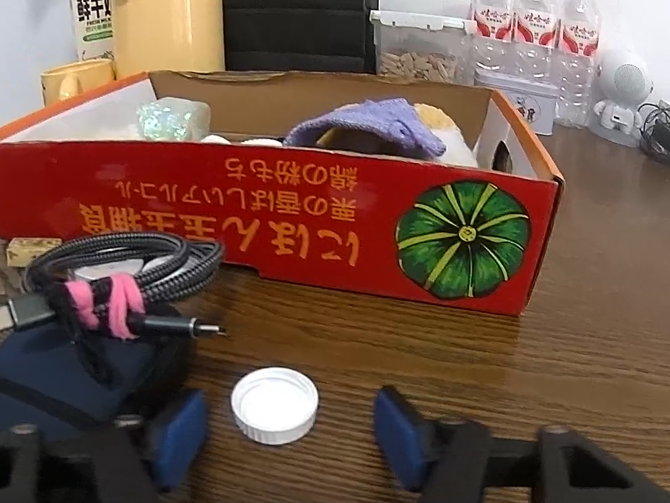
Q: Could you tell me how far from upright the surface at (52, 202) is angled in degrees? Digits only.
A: 4
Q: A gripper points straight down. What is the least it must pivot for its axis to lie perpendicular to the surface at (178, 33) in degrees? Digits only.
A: 88
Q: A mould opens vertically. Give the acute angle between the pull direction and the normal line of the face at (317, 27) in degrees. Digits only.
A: 88
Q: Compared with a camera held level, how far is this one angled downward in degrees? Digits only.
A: 30
